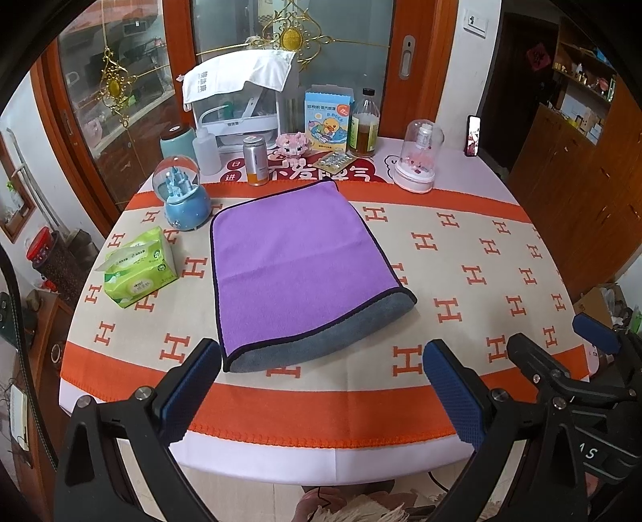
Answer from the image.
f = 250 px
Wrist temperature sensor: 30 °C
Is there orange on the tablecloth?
Yes, along its borders.
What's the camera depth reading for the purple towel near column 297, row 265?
around 40.7 centimeters
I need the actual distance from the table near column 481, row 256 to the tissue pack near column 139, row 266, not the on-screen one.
around 64.9 centimeters
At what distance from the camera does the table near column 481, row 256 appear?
around 43.9 centimeters
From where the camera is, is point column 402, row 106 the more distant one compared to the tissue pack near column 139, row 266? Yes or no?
yes
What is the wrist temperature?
30 °C
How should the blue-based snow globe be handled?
Gently, keeping it upright.
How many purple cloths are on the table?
There is one purple cloth.
